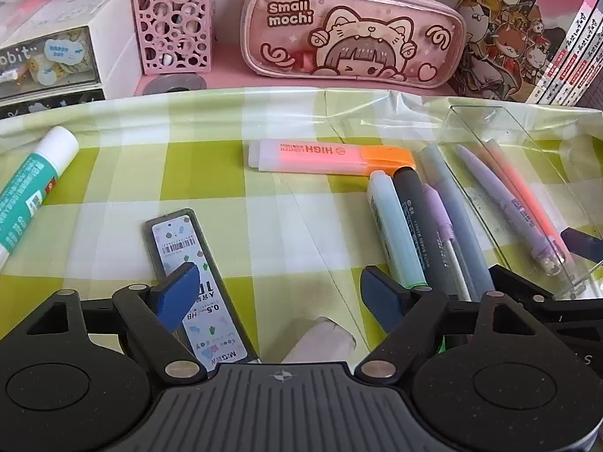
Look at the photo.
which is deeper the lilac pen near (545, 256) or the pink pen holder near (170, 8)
The pink pen holder.
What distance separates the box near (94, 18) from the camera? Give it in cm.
17 cm.
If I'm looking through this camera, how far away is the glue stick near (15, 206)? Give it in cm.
16 cm.
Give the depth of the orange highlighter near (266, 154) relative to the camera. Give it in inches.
9 in.
